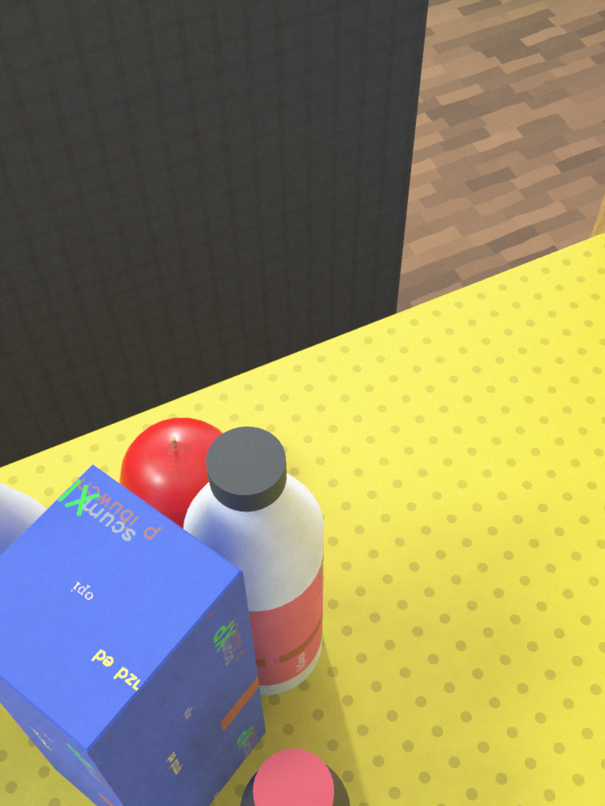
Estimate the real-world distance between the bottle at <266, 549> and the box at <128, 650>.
8.3 cm.
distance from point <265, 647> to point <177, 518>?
9.5 cm.
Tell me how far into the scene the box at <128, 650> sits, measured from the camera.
32.9 cm.
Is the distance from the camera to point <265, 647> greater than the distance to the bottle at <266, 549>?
Yes.
